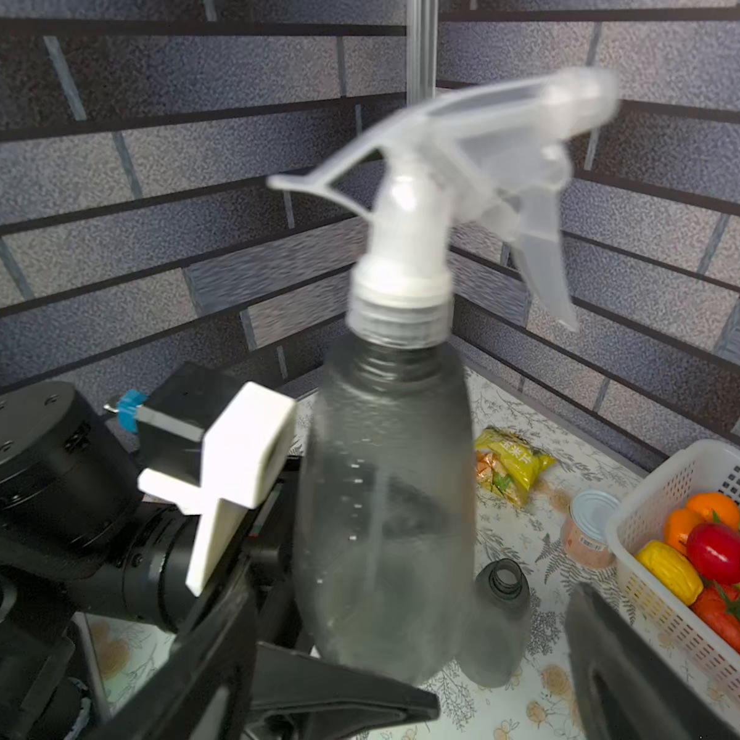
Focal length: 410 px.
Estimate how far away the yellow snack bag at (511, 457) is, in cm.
65.6
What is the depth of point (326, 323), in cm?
83.6
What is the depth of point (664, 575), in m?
0.47
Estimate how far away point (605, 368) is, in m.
0.69
